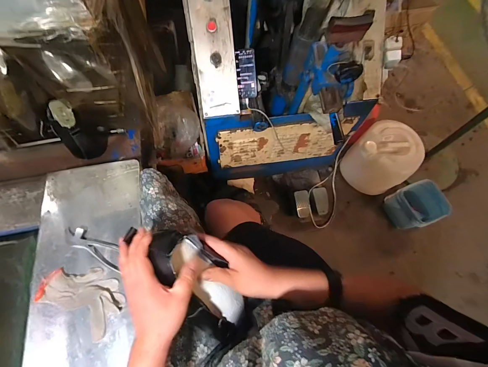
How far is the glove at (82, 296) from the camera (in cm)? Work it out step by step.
Edges: (53, 271), (117, 314)
Physical size parallel to the image plane ~ 16.0 cm
Size in pixels = sqrt((117 - 53)**2 + (314 - 271)**2) = 77 px
Focal length ~ 250 px
Distance from the camera = focal length * physical size / size in pixels = 250 * 16.0 / 77 = 51.9 cm
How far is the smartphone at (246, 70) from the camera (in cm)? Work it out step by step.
Edges: (244, 48), (248, 98)
Physical size parallel to the image plane ~ 17.6 cm
Size in pixels = sqrt((248 - 244)**2 + (98 - 48)**2) = 50 px
Distance from the camera = focal length * physical size / size in pixels = 250 * 17.6 / 50 = 88.0 cm
